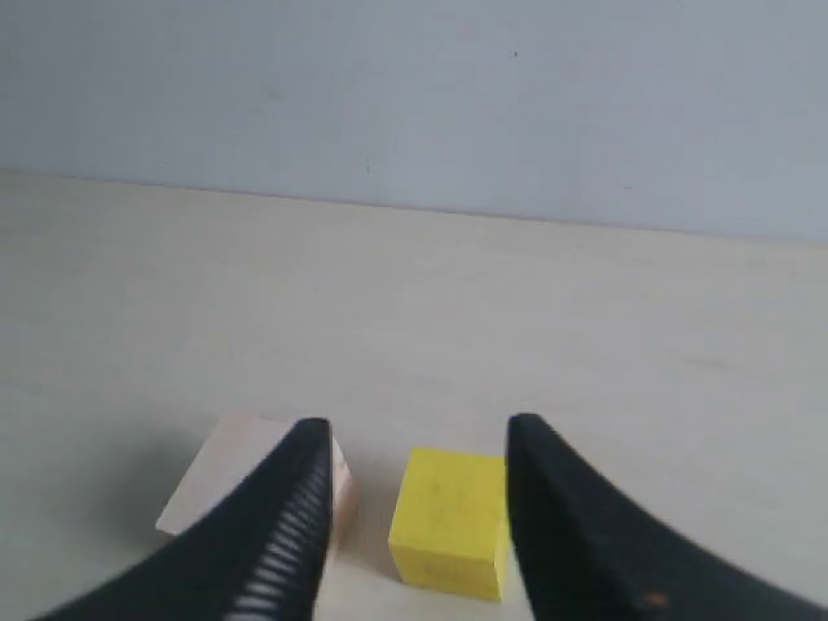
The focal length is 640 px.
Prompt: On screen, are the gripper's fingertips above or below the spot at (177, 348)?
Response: below

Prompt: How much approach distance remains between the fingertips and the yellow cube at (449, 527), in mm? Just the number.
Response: 187

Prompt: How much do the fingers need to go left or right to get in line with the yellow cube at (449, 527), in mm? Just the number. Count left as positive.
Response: -22

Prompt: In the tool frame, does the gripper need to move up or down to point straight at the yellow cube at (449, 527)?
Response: down

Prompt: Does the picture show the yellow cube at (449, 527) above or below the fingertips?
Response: below

